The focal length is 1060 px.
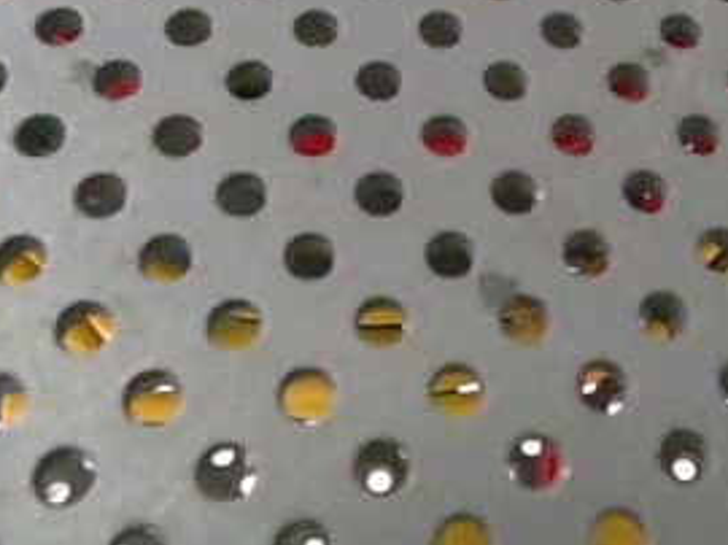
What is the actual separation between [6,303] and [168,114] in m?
0.02

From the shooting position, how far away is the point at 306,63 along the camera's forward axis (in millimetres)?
73

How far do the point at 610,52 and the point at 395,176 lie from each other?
0.02m

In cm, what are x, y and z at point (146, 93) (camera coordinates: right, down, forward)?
(-1.5, -1.2, 7.3)

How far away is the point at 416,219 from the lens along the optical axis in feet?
0.23

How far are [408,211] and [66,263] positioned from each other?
21 millimetres

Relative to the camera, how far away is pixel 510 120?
0.07 m

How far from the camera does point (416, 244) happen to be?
68 mm

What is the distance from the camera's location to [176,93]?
0.07 metres

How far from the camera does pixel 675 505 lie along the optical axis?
6.1 centimetres

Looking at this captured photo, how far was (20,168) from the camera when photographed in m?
0.07

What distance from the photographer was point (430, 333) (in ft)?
0.22

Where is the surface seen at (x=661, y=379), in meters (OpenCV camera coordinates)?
(0.018, 0.006, 0.064)

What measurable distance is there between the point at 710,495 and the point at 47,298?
4.1 cm

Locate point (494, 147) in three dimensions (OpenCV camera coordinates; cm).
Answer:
(0.9, -0.8, 7.0)

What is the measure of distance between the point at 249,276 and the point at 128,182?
1.1 centimetres

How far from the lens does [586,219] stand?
0.07m
